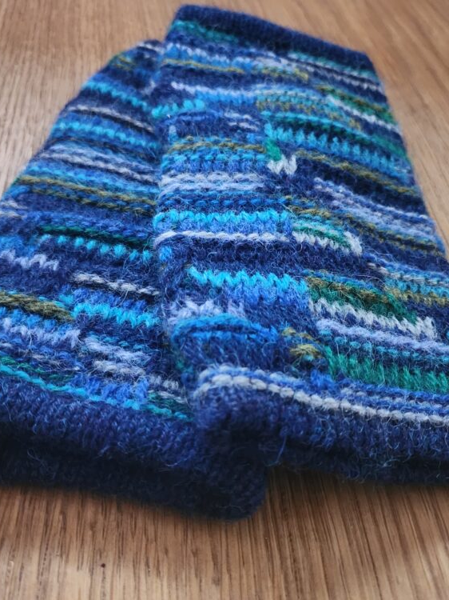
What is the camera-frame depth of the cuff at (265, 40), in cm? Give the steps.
Edge pixels: (175, 14), (371, 62)
Real size parallel to the image plane ≈ 8.8 cm
Size in pixels = √((371 - 175)² + (62 - 14)²) = 202 px
Focal length ≈ 550 px
Depth = focal length · real size / size in pixels = 550 · 8.8 / 202 = 24.0 cm
